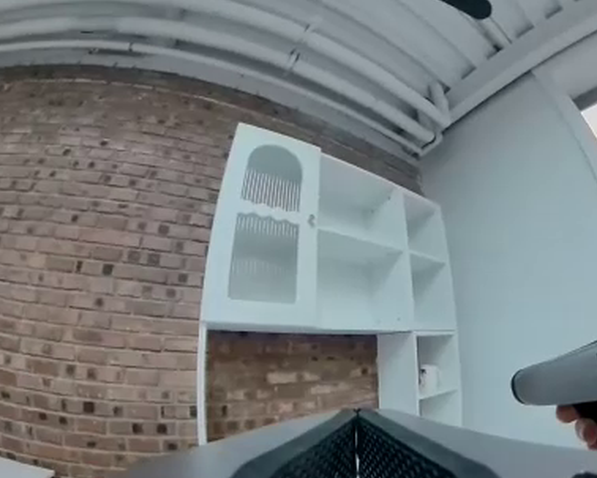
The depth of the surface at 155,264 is 33.6 in.
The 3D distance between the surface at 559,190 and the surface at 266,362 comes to 62.5 in.
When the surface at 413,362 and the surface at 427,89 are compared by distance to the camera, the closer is the surface at 413,362.
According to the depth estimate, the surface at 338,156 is 56.8 in from the camera.
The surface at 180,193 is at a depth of 39.3 in.
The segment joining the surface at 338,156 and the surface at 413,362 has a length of 47.4 in.
